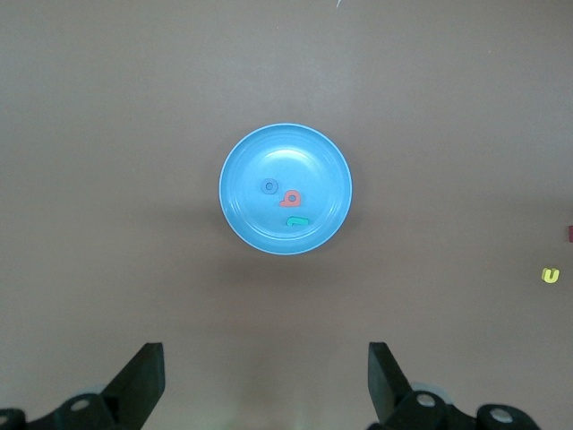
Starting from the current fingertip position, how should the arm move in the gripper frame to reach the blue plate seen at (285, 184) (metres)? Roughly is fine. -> 0.00 m right; 0.08 m up; 0.38 m forward
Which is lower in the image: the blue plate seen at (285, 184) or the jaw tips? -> the jaw tips
